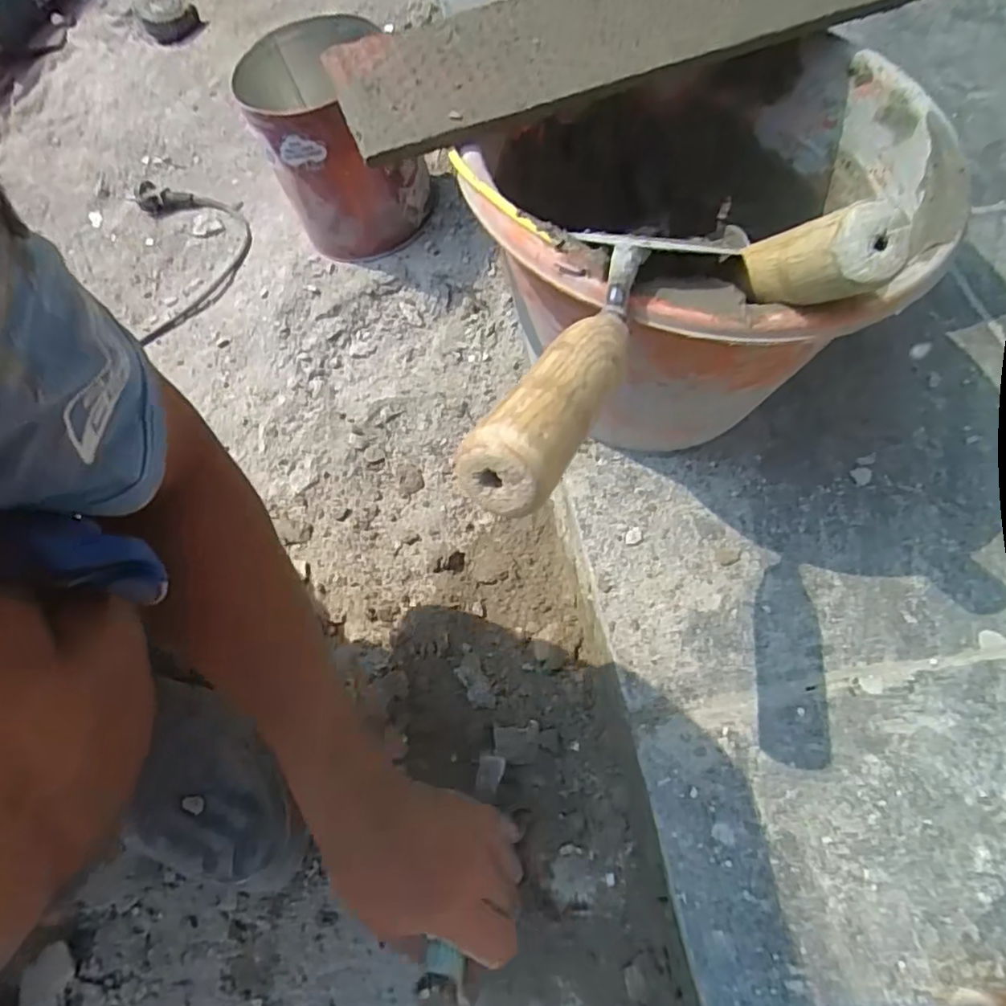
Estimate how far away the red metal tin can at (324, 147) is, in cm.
61.7
